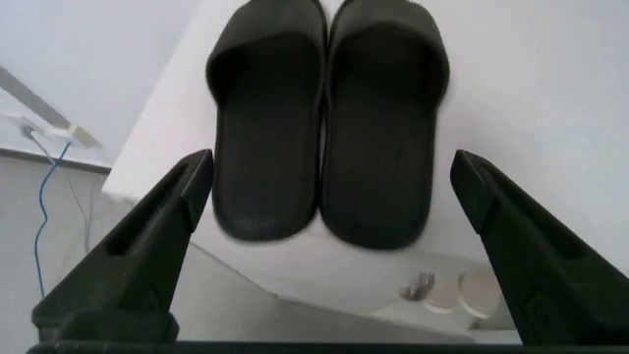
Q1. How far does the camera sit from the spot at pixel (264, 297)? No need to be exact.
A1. 79 cm

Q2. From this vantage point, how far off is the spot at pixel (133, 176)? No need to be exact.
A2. 24 cm

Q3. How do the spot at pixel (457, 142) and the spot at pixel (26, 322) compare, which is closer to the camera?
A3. the spot at pixel (457, 142)

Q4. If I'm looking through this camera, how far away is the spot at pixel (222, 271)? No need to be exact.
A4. 82 cm

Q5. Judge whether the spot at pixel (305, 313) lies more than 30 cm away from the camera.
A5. yes

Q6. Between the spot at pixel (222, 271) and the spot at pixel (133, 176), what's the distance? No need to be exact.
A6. 64 cm

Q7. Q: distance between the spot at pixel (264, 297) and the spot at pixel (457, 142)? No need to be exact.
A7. 68 cm

